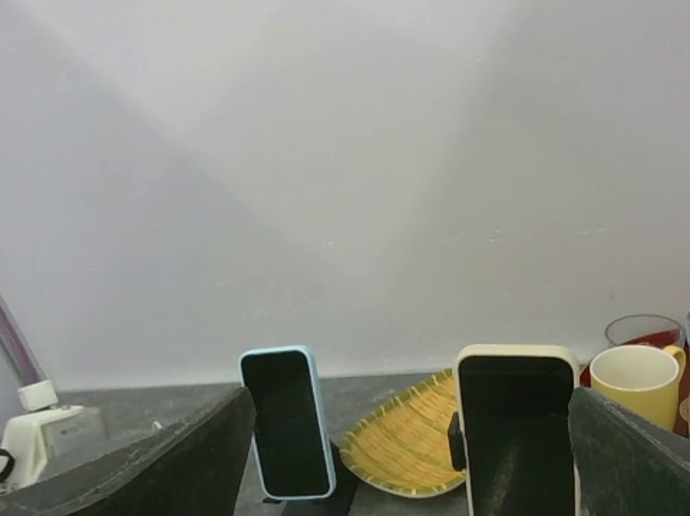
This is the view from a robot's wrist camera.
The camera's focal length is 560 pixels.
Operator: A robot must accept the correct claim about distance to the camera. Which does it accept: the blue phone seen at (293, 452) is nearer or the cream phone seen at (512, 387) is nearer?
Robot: the cream phone is nearer
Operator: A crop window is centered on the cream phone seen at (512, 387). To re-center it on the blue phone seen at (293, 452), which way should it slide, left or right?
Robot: left
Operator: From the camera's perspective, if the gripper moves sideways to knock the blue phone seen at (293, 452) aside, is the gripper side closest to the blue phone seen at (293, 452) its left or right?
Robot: left
